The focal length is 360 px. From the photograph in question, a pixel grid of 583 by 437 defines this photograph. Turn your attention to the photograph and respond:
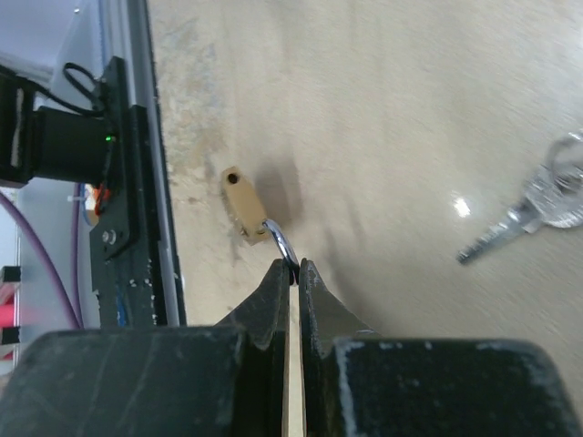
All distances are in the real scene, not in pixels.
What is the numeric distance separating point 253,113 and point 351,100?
7.1cm

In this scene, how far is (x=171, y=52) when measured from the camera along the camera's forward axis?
294 mm

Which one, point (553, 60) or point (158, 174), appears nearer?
point (553, 60)

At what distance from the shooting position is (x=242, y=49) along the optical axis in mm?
224

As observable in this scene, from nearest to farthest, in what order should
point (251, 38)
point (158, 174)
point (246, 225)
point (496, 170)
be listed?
1. point (496, 170)
2. point (246, 225)
3. point (251, 38)
4. point (158, 174)

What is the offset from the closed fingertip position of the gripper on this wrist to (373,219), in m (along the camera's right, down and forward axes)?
(0.033, -0.020, 0.000)

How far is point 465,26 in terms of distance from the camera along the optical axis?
0.128 metres

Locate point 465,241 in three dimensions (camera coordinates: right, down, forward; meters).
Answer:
(0.058, 0.006, 0.123)

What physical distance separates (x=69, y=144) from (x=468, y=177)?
0.312 m

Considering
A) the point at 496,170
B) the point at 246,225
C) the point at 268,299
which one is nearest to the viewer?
the point at 268,299

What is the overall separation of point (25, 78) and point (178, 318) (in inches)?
8.80

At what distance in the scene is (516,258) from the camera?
0.112m

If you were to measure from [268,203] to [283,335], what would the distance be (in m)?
0.128

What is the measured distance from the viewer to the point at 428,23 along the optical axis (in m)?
0.138

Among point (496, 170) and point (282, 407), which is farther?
point (496, 170)

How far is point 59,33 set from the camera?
530 millimetres

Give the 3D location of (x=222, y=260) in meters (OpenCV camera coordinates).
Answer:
(-0.047, 0.023, 0.224)

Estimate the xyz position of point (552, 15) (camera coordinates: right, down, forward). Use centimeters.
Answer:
(7.9, -6.4, 11.0)

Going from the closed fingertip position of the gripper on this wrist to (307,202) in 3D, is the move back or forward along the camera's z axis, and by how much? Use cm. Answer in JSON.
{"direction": "forward", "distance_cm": 2.7}

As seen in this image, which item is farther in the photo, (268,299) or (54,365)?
(268,299)

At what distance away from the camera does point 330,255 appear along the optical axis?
165mm

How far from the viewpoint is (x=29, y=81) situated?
0.281 m

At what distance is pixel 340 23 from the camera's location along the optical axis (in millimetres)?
170

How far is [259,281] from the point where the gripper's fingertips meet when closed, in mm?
55

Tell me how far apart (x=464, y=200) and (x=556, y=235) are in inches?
1.16

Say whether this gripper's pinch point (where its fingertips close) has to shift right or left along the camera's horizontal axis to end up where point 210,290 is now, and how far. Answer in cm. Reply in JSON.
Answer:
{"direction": "left", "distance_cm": 5.5}

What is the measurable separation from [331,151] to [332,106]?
0.022 meters
